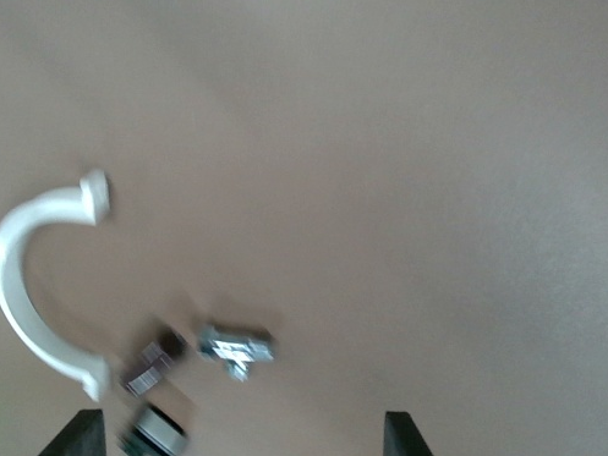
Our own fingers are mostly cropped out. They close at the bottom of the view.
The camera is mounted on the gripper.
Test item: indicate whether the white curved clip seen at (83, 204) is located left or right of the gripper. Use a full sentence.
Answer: To bring the tool in line with the white curved clip seen at (83, 204), nudge it left.
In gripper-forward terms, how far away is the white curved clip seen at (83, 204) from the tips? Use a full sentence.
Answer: The along-axis distance from the fingertips to the white curved clip seen at (83, 204) works out to 19cm.
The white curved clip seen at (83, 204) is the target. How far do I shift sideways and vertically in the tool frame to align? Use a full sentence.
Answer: The in-plane displacement from the gripper axis to the white curved clip seen at (83, 204) amounts to 13cm left and 9cm up.
